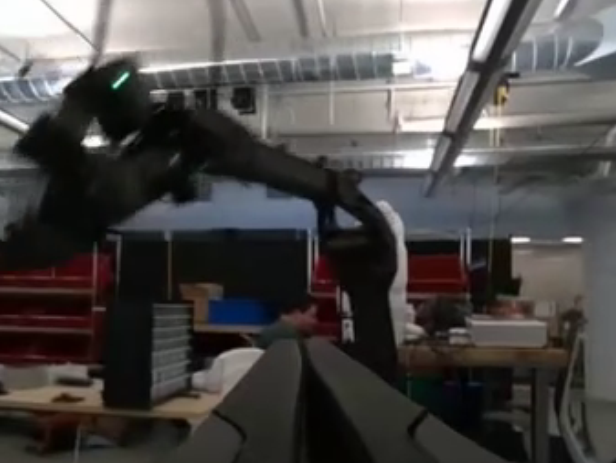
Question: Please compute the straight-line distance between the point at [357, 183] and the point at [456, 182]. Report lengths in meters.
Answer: About 4.32 metres

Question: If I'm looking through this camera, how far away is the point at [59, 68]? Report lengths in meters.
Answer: About 3.50 metres

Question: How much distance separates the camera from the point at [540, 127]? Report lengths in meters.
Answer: About 4.48 metres

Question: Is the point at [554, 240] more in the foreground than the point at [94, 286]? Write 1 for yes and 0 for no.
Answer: 0

